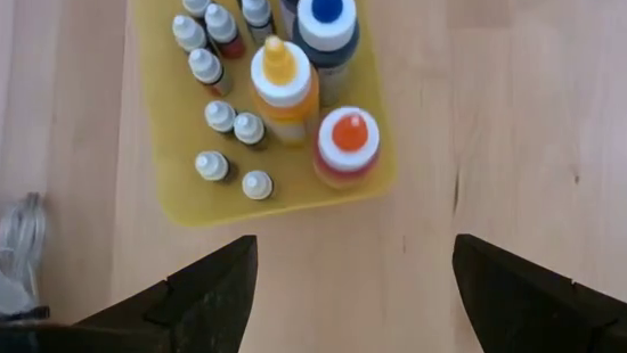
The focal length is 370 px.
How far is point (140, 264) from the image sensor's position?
0.837ft

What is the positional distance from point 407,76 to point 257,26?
0.11 meters

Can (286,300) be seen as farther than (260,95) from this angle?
Yes

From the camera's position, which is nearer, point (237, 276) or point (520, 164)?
point (237, 276)

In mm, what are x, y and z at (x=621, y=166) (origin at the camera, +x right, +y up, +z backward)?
(223, 7, -257)

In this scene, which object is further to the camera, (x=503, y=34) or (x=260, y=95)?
(x=503, y=34)

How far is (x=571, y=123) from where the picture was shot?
0.858 feet

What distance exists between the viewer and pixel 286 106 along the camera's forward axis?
18.0 cm

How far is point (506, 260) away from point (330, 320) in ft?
0.62

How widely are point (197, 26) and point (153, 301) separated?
0.674 feet

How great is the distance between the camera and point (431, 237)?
0.25 meters

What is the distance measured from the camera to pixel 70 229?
259mm

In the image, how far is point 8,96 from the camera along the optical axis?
0.27m

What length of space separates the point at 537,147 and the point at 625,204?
7.5cm

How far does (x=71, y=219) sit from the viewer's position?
0.26 metres

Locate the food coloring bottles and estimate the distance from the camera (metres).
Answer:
[222, 117], 0.226 metres

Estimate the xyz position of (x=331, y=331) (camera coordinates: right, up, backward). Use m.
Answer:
(0.012, -0.106, -0.248)

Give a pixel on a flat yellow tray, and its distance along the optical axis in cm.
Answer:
(174,150), 26.3 cm

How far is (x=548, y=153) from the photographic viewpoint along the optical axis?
0.851ft
